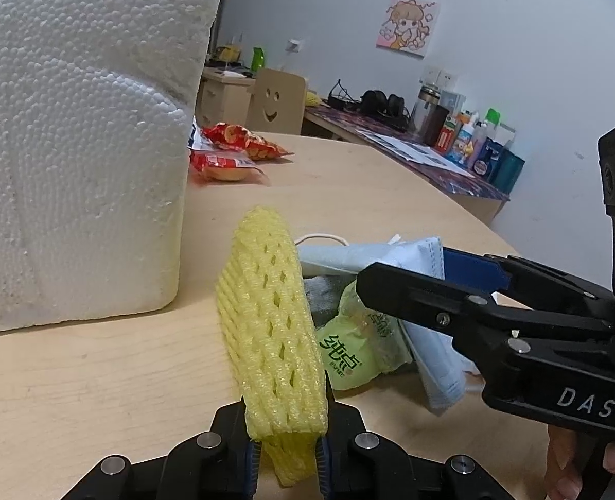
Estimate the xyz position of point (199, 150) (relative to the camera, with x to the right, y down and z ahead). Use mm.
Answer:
(-115, -112, 321)

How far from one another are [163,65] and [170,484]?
12.4cm

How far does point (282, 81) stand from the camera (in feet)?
3.000

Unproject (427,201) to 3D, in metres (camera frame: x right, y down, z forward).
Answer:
(0.187, -0.080, 0.469)

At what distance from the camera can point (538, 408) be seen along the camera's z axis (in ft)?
0.199

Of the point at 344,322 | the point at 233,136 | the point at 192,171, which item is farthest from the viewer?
the point at 233,136

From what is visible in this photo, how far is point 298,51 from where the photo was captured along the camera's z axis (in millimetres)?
1784

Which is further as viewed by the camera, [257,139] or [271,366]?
[257,139]

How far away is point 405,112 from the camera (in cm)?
124.1

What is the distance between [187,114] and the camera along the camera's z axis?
107mm

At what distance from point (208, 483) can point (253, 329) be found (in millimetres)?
48

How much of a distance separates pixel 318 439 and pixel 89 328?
129 mm

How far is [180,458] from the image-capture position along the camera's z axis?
0.193ft

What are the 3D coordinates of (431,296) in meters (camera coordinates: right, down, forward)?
(0.044, 0.015, 0.107)

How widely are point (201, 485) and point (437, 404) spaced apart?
0.129 meters

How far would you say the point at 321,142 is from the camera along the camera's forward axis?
56.8 centimetres

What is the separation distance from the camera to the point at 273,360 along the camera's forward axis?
0.086 metres

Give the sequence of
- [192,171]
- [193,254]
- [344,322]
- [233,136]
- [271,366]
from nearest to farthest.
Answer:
[271,366], [344,322], [193,254], [192,171], [233,136]

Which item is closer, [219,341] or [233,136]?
[219,341]

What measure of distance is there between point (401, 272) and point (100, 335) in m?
0.144

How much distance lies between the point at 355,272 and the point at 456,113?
1175mm

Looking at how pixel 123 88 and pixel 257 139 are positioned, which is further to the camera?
pixel 257 139

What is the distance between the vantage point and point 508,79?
0.865 meters
